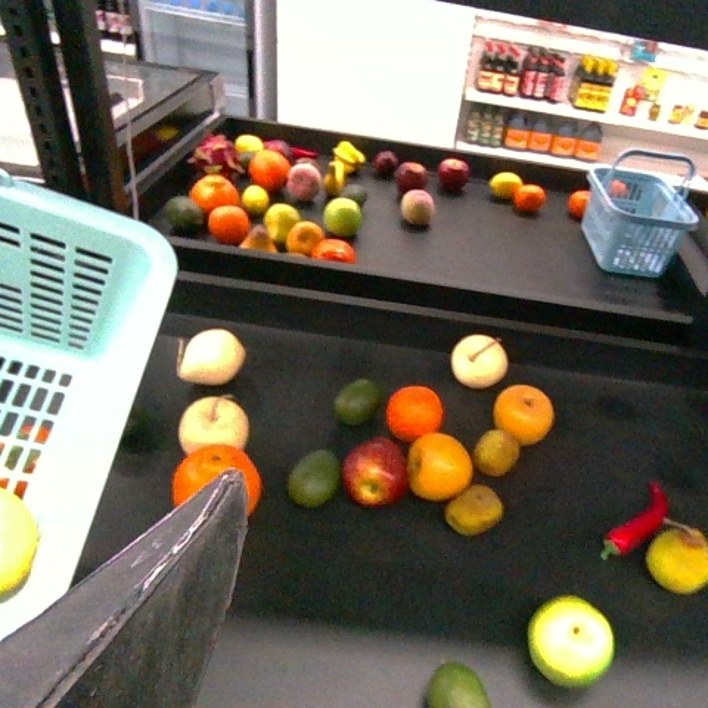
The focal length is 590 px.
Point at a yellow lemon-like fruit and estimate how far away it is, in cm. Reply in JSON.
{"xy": [680, 561], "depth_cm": 67.6}
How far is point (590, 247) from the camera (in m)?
1.468
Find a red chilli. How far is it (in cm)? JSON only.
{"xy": [637, 521], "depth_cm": 75.3}
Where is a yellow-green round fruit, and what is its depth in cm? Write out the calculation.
Location: (571, 639)
Edge pixels: (540, 672), (600, 612)
Apparent size = √((600 - 540)² + (672 - 612)²) = 85 px
Real size ≈ 8.5 cm
Distance = focal length · real size / apparent size = 590 · 8.5 / 85 = 59.0 cm
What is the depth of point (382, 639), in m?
0.605
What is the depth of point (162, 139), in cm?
140.8
